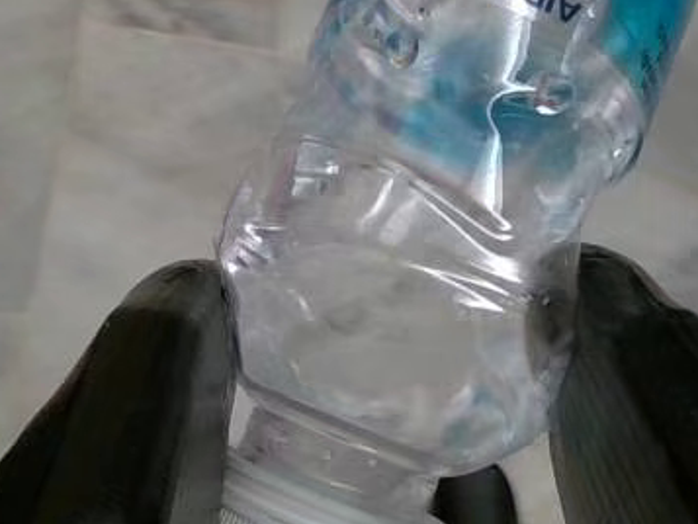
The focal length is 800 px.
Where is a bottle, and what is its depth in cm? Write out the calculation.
Position in the image: (499, 32)
Edge pixels: (290, 112), (582, 219)
Apparent size = √((582 - 290)² + (219 - 112)²) = 311 px
Real size ≈ 4.0 cm
Depth = focal length × real size / apparent size = 800 × 4.0 / 311 = 10.3 cm
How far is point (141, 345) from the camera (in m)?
0.08
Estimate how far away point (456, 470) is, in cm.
9.5
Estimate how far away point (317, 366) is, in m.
0.10
